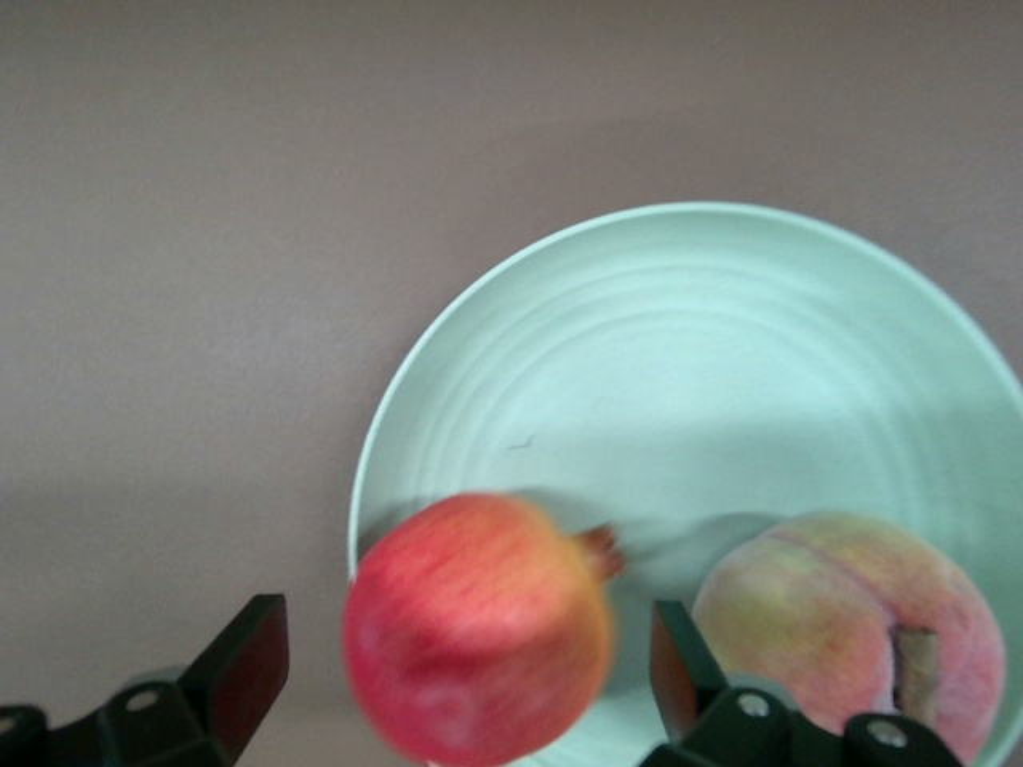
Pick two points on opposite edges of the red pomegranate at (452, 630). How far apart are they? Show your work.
True size ≈ 8.0 cm
Endpoints: (342, 630), (613, 630)
Size in the image = 613 - 342 = 271 px
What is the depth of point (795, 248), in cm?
21.2
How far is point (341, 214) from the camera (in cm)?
24.6
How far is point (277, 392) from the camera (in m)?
0.25
